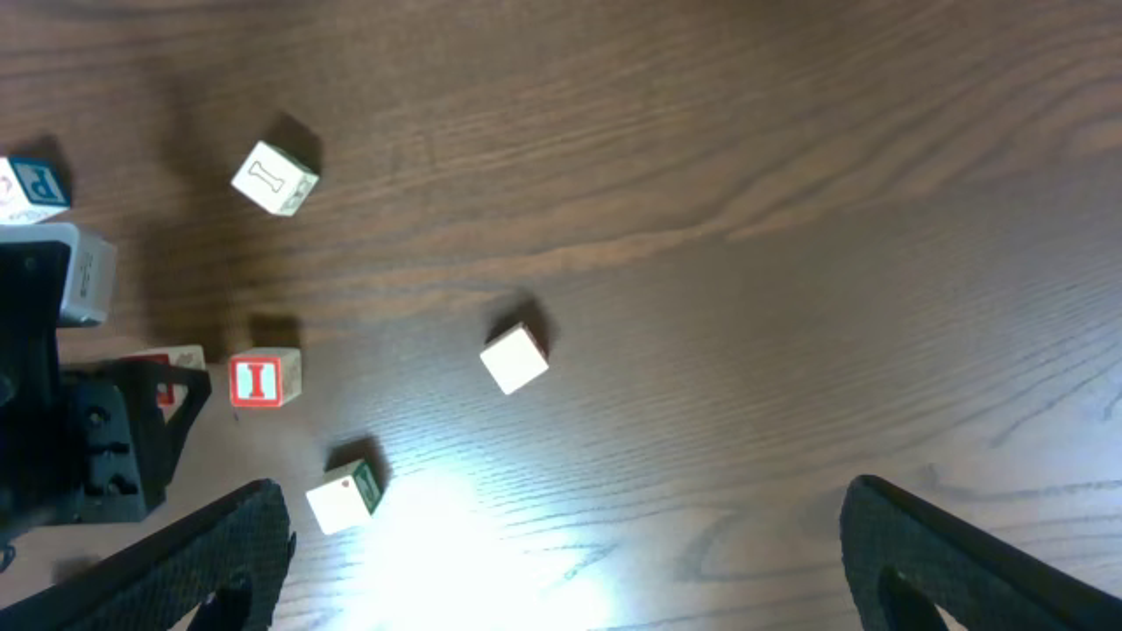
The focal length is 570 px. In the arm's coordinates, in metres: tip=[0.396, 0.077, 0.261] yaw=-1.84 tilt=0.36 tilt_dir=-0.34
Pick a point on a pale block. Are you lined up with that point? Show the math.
Pale block: pixel (512, 356)
Spot straight below the gripper: (546, 338)
Offset right in the picture ≈ -0.020 m
Offset up in the picture ≈ -0.008 m
Picture right, in the arm's axes = (cos(yaw), sin(yaw)) = (cos(-1.84), sin(-1.84)) = (-0.266, -0.964)
Picture up, in the arm's axes = (-sin(yaw), cos(yaw)) = (0.964, -0.266)
Move = offset right × picture right + offset up × picture up = -0.020 × (-0.266, -0.964) + (-0.008) × (0.964, -0.266) = (-0.002, 0.021) m
New position = tip + move = (0.396, 0.077) + (-0.002, 0.021) = (0.394, 0.098) m
Length of the move = √((-0.002)² + 0.021²) = 0.021 m
Lined up (within 0.02 m)? 0.021 ≥ 0.02, so no
